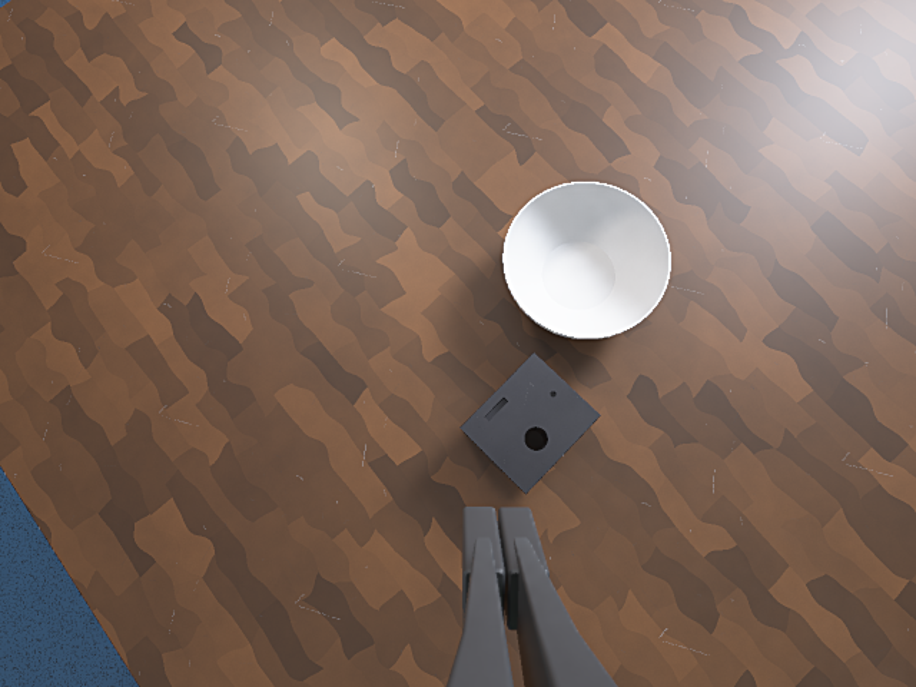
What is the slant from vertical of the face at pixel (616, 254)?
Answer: Approximately 61°.
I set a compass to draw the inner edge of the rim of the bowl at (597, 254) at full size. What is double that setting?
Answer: Approximately 4.8 in.
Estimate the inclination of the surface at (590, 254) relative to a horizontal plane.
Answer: Approximately 0°.
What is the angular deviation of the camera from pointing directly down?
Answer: Approximately 13°.
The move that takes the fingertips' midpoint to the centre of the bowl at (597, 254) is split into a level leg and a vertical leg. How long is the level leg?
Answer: Approximately 7.2 in.
